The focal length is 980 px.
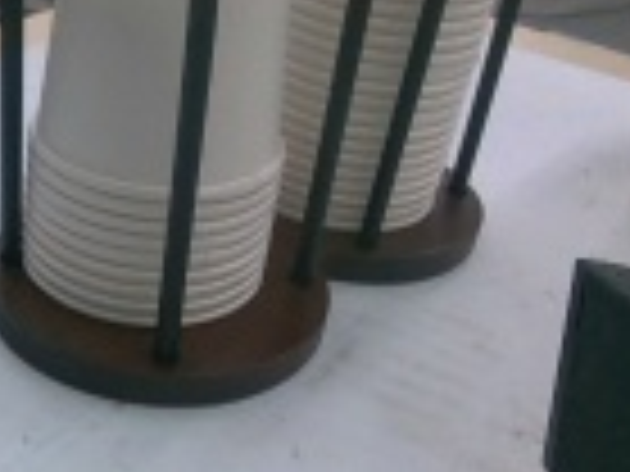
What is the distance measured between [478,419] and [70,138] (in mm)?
140

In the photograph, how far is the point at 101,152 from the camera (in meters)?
0.253

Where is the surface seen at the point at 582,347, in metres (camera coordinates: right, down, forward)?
(0.026, 0.011, 0.106)

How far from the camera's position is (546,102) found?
1.789ft

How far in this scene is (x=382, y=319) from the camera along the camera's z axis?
1.081ft

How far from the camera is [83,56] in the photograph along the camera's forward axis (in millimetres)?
249

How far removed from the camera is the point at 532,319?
1.144ft

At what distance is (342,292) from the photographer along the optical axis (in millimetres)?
339

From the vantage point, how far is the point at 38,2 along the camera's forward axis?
2.449 meters

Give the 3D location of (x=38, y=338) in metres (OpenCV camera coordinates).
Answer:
(-0.077, 0.028, 0.263)

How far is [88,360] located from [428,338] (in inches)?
4.60

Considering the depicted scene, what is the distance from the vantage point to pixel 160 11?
236 mm

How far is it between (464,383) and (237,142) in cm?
10.5

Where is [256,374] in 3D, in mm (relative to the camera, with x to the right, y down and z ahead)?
(-17, 39, 275)

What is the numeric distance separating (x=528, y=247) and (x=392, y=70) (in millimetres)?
110

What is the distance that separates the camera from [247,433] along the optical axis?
266 mm

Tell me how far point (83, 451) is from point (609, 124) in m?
0.370

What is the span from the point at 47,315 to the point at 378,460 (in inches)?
3.92
